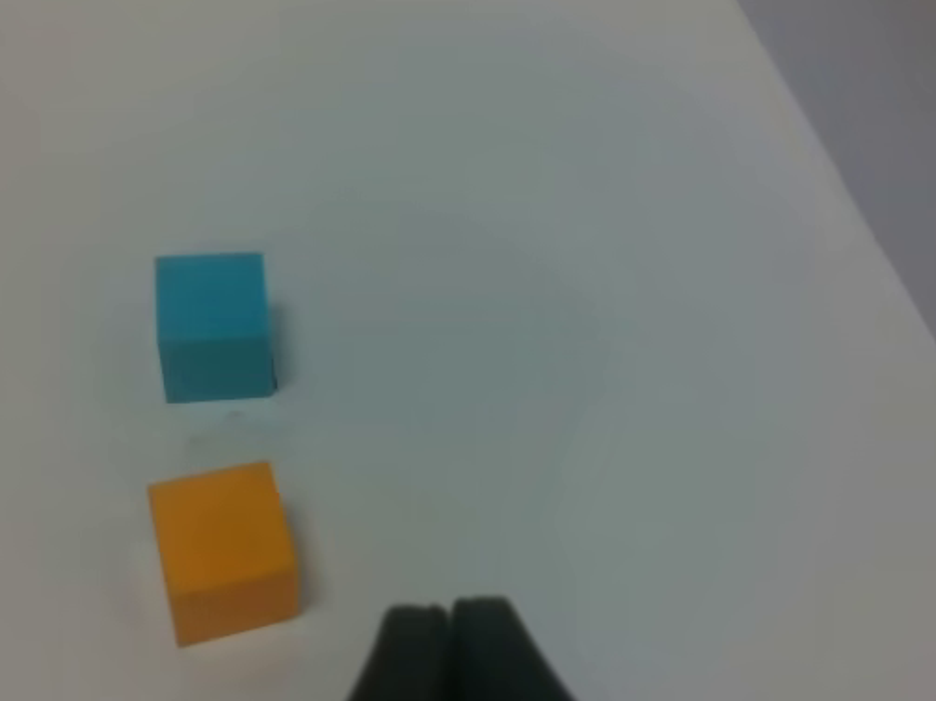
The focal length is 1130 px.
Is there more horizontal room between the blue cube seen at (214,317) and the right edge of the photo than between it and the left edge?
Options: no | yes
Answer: yes
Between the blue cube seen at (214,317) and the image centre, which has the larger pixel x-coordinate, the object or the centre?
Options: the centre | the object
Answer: the centre
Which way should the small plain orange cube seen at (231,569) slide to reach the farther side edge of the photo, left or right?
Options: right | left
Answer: right
